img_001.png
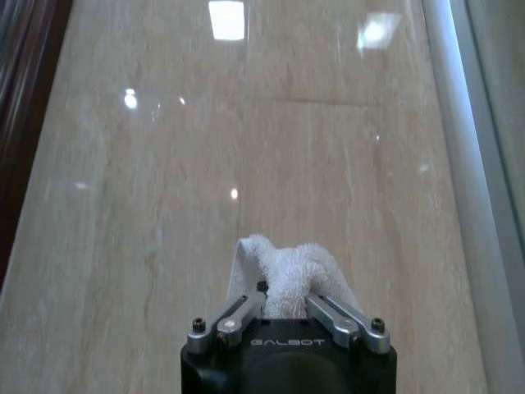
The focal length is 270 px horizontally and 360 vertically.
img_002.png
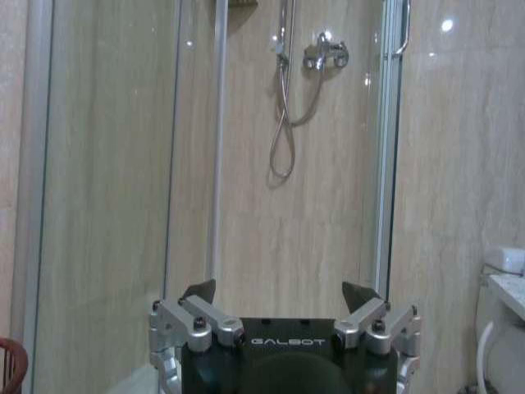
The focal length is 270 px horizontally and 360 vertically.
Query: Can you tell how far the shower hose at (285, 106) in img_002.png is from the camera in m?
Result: Looks like 1.273 m.
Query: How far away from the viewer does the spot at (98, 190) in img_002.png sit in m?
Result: It's roughly 0.729 m from the lens.
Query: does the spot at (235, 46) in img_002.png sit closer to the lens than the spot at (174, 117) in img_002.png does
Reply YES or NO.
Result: NO
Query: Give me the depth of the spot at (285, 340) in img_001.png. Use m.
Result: I'd estimate 0.125 m.
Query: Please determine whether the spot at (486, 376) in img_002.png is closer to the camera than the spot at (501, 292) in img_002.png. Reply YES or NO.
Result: NO
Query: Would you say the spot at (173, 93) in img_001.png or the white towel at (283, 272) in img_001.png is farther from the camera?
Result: The spot at (173, 93) in img_001.png sits farther back.
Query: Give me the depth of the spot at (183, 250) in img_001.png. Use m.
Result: Roughly 0.298 m.
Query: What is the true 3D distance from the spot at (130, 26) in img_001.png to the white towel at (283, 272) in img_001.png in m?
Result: Approximately 0.380 m.
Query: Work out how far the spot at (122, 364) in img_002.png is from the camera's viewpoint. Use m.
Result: Approximately 0.770 m.
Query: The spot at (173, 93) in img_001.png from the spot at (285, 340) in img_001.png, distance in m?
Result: Roughly 0.310 m.
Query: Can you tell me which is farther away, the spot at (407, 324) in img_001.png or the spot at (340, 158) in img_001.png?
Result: Farther: the spot at (340, 158) in img_001.png
